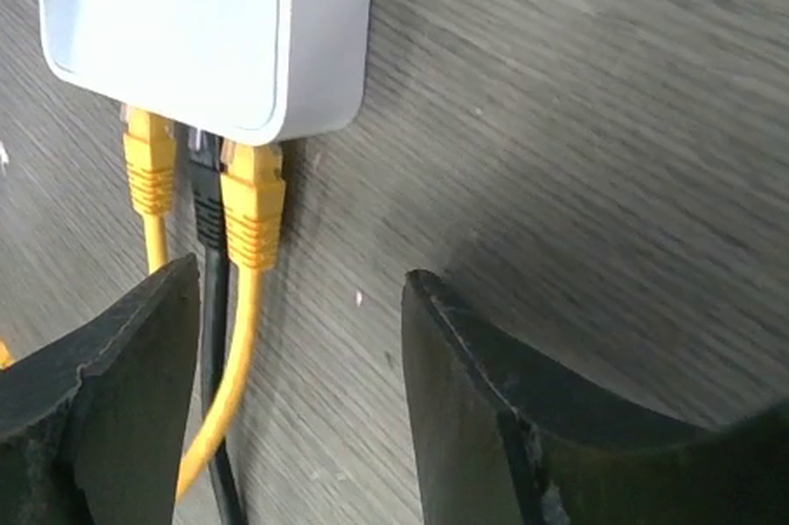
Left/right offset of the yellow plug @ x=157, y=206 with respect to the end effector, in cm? left: 3.7 centimeters
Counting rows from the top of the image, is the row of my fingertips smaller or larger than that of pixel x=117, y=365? smaller
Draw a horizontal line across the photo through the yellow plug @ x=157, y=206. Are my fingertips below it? yes
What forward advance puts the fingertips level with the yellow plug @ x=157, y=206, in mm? 45 millimeters
